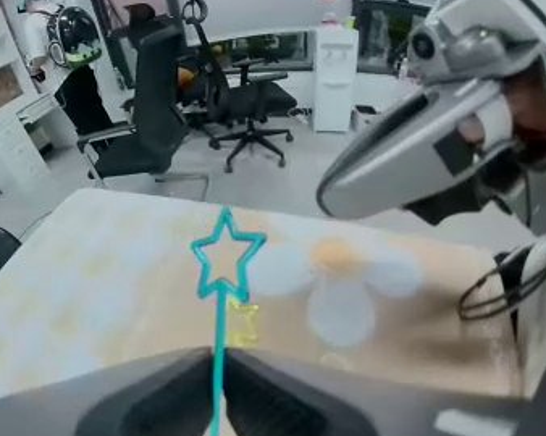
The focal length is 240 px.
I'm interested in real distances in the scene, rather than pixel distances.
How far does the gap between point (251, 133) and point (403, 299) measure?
5.844 feet

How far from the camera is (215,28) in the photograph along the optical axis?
2.047m

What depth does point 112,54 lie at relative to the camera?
208.3 cm

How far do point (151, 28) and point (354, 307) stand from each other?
7.520ft

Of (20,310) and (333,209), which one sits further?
(20,310)

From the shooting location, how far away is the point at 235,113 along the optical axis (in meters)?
1.491

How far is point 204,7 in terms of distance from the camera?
1085 mm

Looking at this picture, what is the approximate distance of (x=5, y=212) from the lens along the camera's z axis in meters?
1.446

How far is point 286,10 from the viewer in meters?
1.955

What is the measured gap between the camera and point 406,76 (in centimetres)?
227.5

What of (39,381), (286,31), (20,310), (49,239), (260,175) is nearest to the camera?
(39,381)

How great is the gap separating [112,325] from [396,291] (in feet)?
0.850

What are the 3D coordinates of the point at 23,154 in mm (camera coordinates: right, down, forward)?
(-2342, -666, 1537)

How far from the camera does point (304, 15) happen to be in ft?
6.504

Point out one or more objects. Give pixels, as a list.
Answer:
- teal star stick (218, 328)

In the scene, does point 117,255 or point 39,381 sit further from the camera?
point 117,255

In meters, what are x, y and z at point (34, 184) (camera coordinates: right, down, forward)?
(-2.359, -0.372, 1.709)

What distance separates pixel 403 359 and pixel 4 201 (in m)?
3.173
